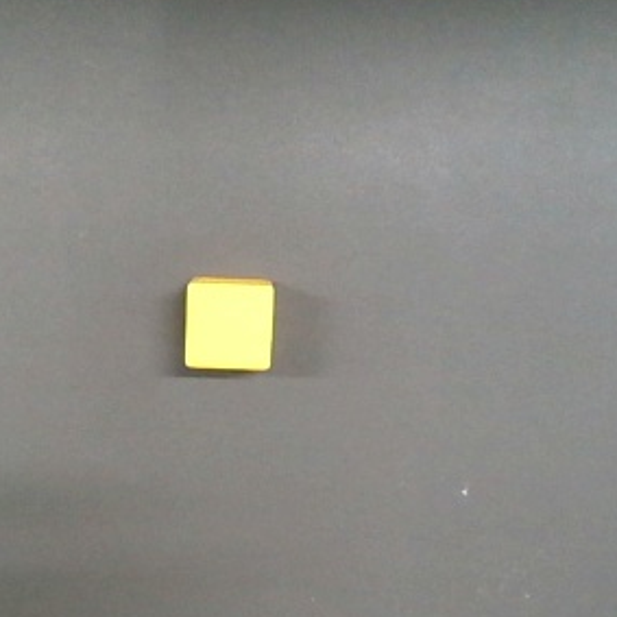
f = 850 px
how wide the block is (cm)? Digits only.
5.6
